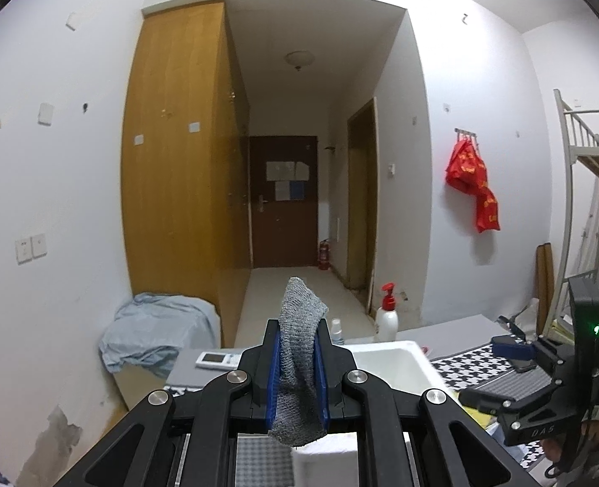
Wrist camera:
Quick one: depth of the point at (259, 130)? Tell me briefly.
Estimated at 3.70m.
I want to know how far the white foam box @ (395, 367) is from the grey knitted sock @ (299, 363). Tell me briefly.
Close to 0.29m.
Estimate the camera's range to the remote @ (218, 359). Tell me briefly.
Depth: 0.52m.
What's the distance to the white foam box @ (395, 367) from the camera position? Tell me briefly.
Estimated at 0.32m.
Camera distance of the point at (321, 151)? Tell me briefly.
Approximately 3.84m.
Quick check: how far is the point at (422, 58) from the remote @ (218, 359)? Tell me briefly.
I'd say 1.91m.
